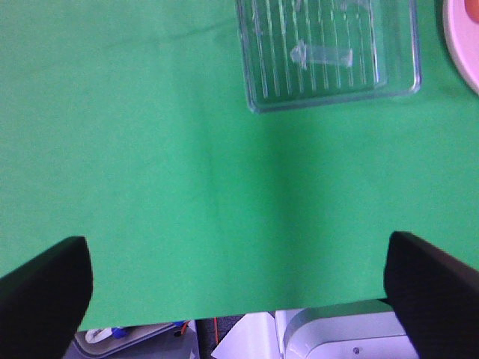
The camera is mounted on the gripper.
Operator: Give the distance from the end effector fingertips to the green cloth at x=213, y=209. [inches] No need to be exact. Reply in plain English.
Robot: The green cloth is 9 inches away.
